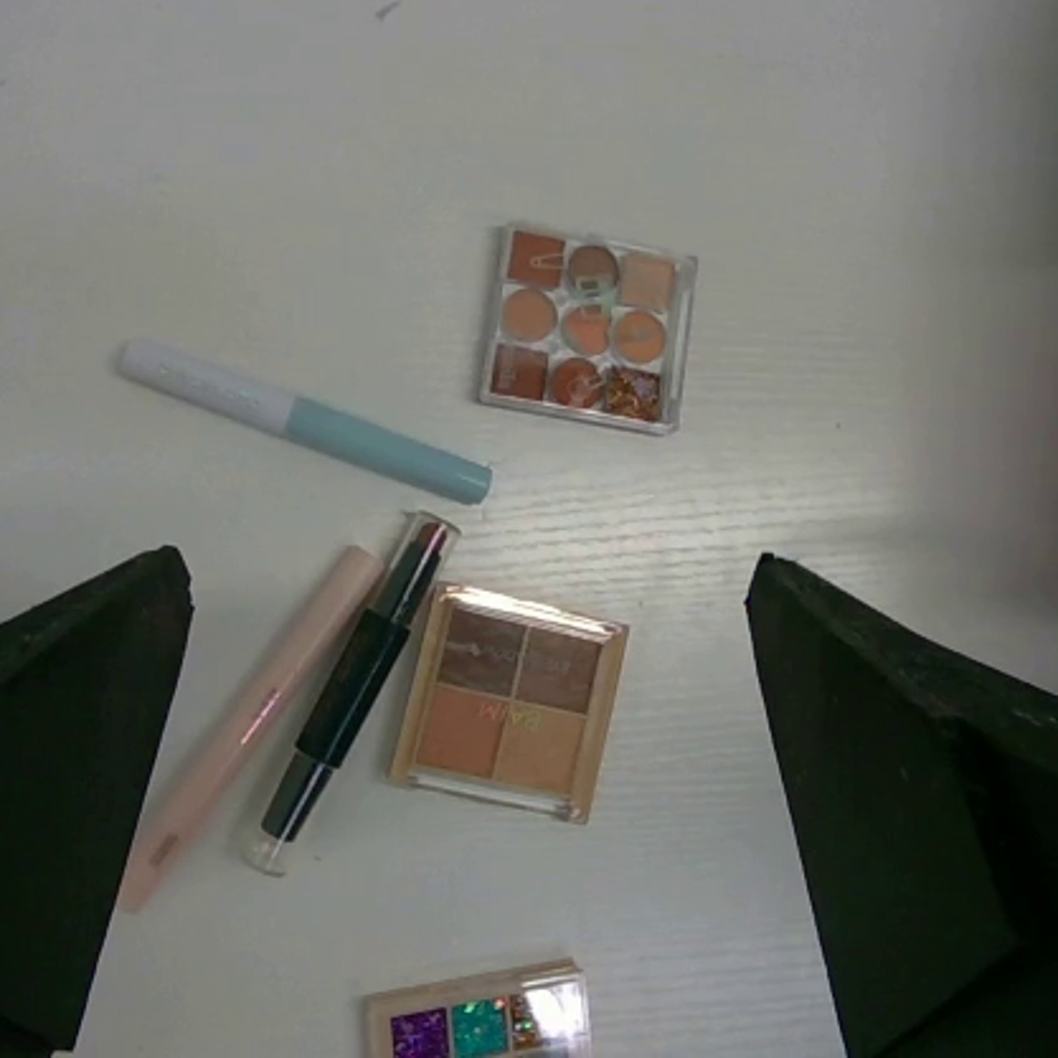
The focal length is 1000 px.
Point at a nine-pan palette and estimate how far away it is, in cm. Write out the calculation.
Position in the image: (589, 310)
Edge pixels: (490, 314), (686, 343)
Apparent size = sqrt((686 - 490)^2 + (343 - 314)^2) = 198 px
Physical size: about 7.1 cm
Distance from the camera = focal length * physical size / apparent size = 1000 * 7.1 / 198 = 35.9 cm
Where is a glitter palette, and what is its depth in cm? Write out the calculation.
Position in the image: (521, 1008)
Edge pixels: (369, 1009), (584, 1009)
Apparent size = 584 - 369 = 215 px
Physical size: about 7.1 cm
Distance from the camera = focal length * physical size / apparent size = 1000 * 7.1 / 215 = 33.0 cm
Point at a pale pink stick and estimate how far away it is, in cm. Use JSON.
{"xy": [336, 602], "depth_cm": 32.1}
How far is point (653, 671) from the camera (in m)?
0.344
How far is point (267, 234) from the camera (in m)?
0.335
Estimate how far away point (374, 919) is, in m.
0.317
